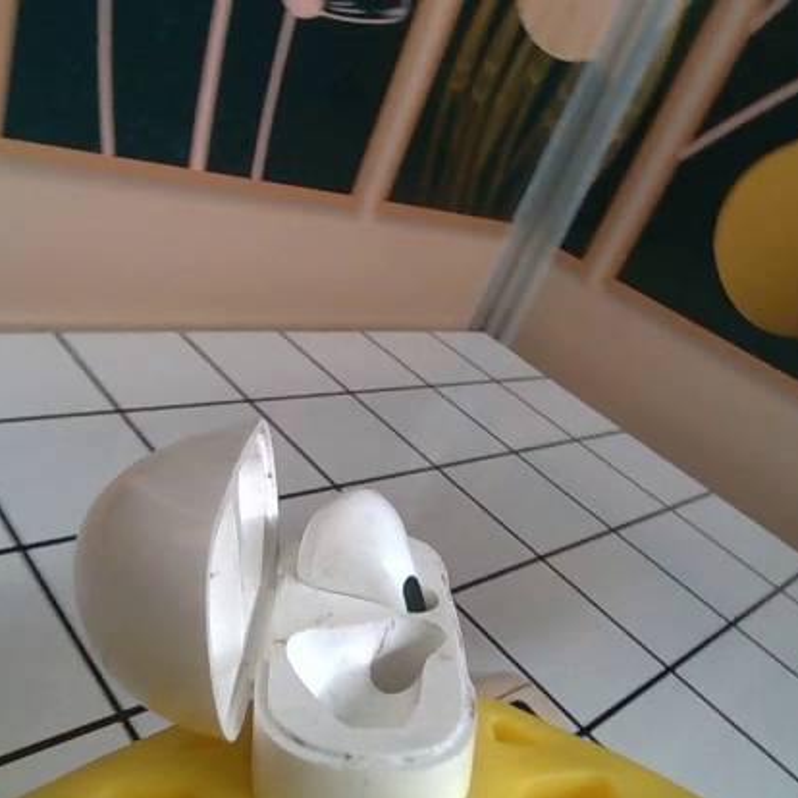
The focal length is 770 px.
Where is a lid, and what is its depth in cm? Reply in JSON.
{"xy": [176, 540], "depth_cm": 6.5}
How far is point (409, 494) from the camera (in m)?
0.503
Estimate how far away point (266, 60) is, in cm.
54.8
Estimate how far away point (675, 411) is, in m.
0.775
